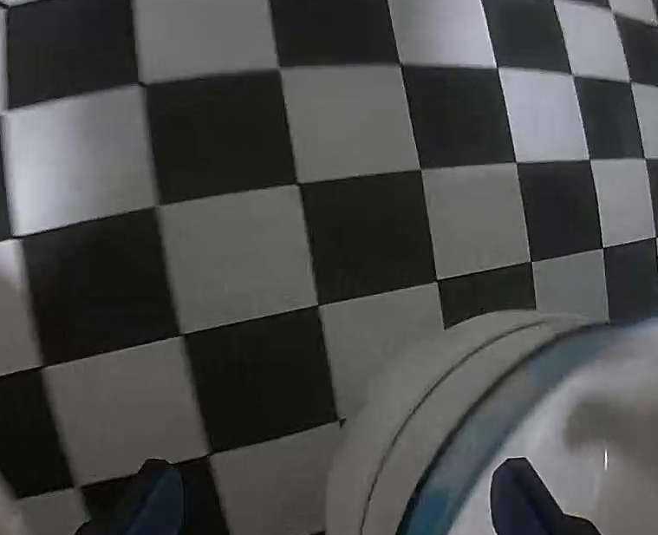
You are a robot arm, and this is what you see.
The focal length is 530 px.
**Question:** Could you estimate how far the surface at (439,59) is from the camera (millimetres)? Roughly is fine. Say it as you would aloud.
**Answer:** one hundred eighty-two millimetres

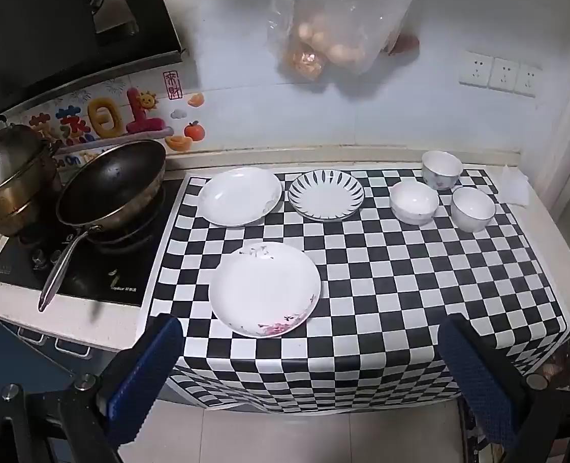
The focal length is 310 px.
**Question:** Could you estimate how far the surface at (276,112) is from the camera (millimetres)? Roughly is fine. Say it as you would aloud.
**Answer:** seven hundred sixty-four millimetres

